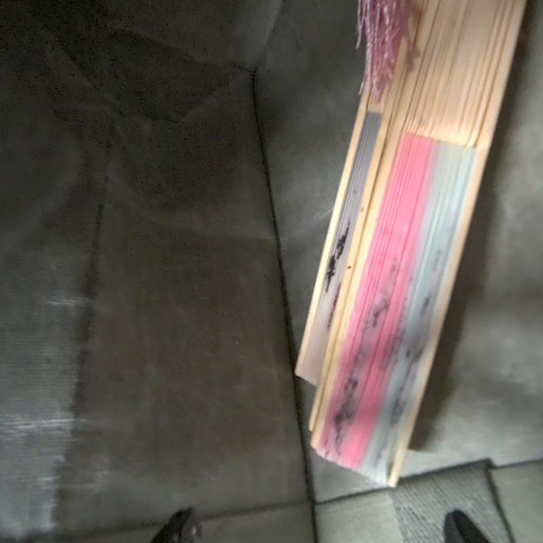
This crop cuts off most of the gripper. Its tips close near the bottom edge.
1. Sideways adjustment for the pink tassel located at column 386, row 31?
Right 2.4 cm
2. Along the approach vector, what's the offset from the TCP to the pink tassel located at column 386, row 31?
10.5 cm
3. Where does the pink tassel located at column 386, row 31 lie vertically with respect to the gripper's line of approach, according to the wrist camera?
Up 11.2 cm
